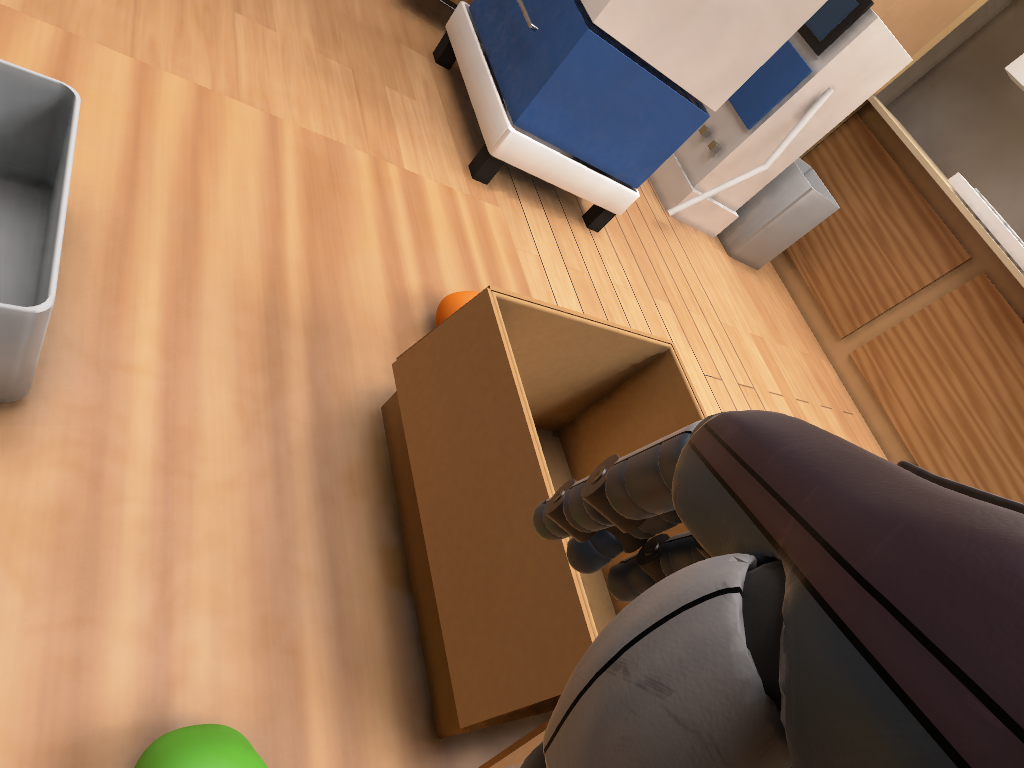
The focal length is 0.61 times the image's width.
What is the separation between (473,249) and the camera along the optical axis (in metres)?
0.66

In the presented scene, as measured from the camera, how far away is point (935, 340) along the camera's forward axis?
3353 millimetres

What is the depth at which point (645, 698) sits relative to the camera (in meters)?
0.07

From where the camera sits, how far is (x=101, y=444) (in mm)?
337

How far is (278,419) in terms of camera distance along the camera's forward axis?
410 mm

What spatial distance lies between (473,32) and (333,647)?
8.331ft

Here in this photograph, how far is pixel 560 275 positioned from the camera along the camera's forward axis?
231.9 cm

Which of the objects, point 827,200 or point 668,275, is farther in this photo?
point 827,200

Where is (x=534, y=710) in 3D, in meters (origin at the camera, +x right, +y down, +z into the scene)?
(0.012, 0.179, 0.350)

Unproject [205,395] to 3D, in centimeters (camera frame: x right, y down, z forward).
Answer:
(-18.6, 0.7, 38.8)

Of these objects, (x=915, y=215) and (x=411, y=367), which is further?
(x=915, y=215)

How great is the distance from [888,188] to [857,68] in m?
0.98

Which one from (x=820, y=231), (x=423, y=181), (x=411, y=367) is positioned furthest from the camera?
(x=820, y=231)

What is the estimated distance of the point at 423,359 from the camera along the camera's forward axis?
15.91 inches

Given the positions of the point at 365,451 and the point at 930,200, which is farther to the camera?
the point at 930,200

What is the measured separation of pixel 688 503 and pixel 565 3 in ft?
7.61

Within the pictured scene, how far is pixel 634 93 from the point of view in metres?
2.19

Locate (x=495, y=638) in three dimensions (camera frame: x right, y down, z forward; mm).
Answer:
(-8, 126, 317)

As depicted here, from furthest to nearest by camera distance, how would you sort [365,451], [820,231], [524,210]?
[820,231] → [524,210] → [365,451]

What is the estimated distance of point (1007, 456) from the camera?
3051 millimetres

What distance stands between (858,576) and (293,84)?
2202mm

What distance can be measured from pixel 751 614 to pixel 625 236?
294.4cm

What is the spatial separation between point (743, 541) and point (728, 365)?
9.484 feet
